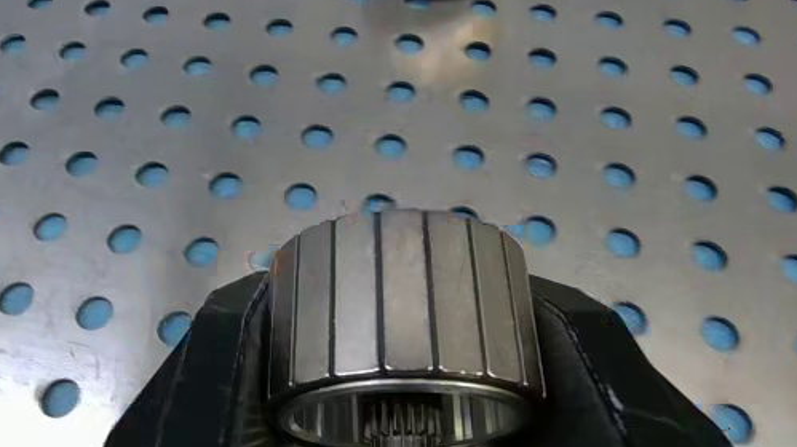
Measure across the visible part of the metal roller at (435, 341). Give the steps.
True size: about 3.3 cm
Endpoints: (272, 341), (535, 341)
Size in pixels = 535 - 272 = 263 px
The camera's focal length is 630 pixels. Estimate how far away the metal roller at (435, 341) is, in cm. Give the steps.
Distance = focal length * true size / size in pixels = 630 * 3.3 / 263 = 7.9 cm
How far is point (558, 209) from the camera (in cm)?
12.1
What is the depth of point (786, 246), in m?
0.116
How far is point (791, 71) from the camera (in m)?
0.140
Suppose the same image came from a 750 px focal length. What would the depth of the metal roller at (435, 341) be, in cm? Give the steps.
Distance = focal length * true size / size in pixels = 750 * 3.3 / 263 = 9.4 cm
